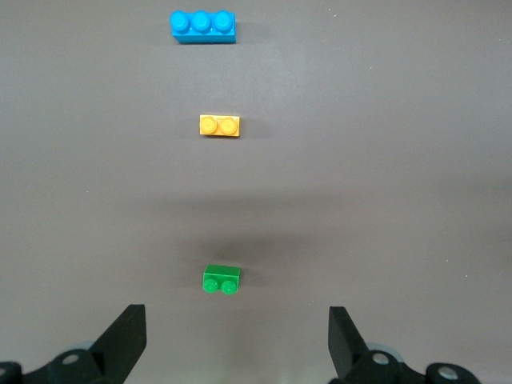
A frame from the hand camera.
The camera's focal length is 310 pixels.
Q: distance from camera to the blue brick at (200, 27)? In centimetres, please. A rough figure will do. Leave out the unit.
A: 45
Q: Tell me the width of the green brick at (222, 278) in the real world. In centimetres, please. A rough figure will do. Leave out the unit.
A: 6
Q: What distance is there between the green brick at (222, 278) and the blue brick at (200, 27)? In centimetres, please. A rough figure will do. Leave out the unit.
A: 40
